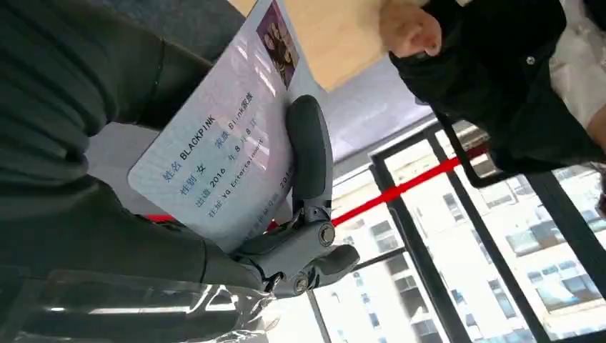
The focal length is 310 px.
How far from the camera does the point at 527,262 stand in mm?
2819

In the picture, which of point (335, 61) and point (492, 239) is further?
point (492, 239)

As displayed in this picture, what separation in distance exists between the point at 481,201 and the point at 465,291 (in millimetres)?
902

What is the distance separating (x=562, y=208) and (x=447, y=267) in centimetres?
113.6

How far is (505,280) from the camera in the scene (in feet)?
9.45

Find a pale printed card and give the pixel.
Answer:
(223,156)

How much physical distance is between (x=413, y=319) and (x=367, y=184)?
5.069 feet

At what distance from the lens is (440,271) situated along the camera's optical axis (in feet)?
10.44

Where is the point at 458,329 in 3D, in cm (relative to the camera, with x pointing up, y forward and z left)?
(-153.1, 300.3, -151.9)

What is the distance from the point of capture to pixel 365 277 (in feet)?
11.79

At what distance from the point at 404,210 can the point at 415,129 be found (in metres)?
0.89

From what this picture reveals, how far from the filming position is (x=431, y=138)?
3410mm

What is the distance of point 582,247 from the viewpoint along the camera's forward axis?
8.455 feet

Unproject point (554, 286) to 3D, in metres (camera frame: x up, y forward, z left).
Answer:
(-0.995, 2.687, -2.208)

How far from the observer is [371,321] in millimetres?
3485

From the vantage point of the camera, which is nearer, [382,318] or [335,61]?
[335,61]

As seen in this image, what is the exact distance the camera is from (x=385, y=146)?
135.20 inches
